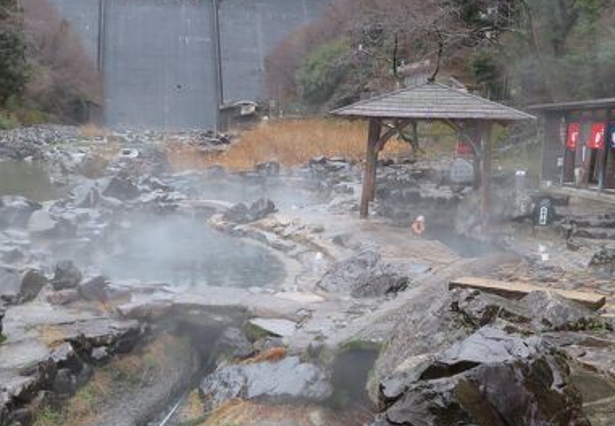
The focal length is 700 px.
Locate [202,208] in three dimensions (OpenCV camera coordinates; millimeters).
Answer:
(-2754, -94, 18359)

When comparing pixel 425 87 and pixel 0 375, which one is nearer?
pixel 0 375

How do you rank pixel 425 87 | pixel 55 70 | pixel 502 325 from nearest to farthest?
pixel 502 325
pixel 425 87
pixel 55 70

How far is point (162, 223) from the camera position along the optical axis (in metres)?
16.3

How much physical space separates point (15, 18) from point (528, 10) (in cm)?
2678

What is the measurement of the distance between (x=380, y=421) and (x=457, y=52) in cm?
2656

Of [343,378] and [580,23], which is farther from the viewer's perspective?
[580,23]

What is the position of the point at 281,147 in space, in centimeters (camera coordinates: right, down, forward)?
(-100, -249, 2716)

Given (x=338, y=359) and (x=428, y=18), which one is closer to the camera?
(x=338, y=359)

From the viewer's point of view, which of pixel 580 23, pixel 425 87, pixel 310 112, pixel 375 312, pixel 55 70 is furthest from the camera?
pixel 55 70

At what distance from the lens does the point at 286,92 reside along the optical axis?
48.1 meters

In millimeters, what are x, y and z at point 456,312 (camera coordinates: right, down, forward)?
(1122, 753, 5280)

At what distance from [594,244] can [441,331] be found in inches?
277

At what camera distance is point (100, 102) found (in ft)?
183

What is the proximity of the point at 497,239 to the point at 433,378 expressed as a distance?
9851mm

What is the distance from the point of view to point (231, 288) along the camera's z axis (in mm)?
9877

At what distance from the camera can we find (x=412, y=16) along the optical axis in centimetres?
2598

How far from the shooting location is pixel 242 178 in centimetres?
2259

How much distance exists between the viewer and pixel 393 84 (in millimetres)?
28071

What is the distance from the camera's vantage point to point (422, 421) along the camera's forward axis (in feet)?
9.44

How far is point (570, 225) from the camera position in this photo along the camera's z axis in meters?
12.4

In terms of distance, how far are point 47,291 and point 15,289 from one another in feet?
1.71

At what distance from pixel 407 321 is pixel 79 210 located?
11343 millimetres
